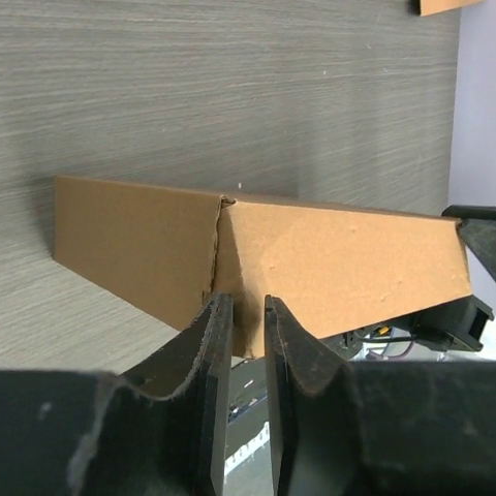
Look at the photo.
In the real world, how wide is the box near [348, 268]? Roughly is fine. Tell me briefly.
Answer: Looks like 6 centimetres.
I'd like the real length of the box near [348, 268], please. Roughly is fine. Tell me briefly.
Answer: close to 30 centimetres
